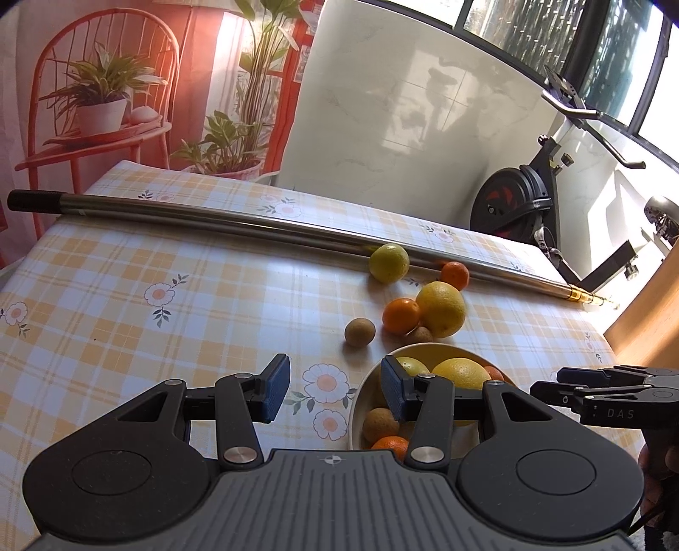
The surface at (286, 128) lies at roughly 109 cm from the camera.
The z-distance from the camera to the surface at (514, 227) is 117 cm.
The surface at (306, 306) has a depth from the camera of 32 cm.
